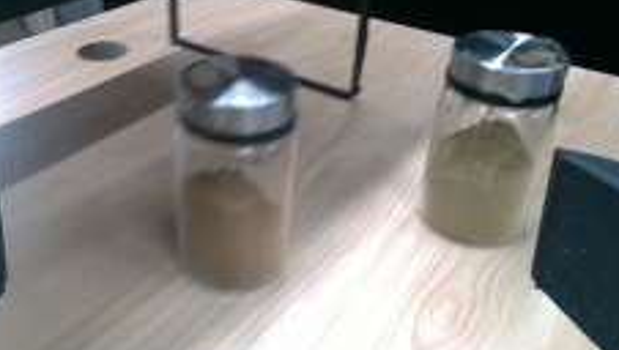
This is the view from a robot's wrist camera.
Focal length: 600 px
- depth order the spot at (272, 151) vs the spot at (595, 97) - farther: The spot at (595, 97).
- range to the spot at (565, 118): 611 millimetres.
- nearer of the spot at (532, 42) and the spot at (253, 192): The spot at (253, 192).
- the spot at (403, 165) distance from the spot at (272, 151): 199 millimetres.
